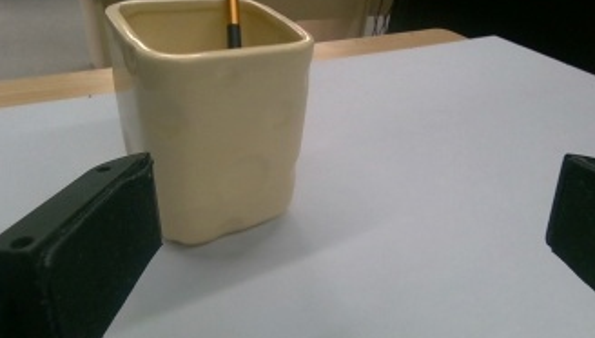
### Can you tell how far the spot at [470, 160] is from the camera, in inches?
12.7 in

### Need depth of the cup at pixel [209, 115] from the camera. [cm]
17.0 cm

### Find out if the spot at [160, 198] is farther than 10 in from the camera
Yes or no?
No

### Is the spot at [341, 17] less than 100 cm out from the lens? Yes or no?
No

